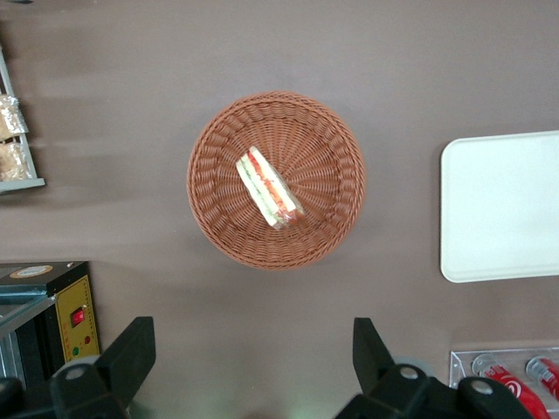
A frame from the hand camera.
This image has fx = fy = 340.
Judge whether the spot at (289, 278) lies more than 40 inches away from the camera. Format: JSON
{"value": false}
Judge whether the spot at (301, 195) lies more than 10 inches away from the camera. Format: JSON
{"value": true}
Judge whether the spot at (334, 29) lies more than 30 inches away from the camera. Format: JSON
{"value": false}
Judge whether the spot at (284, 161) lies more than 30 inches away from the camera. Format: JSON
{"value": false}
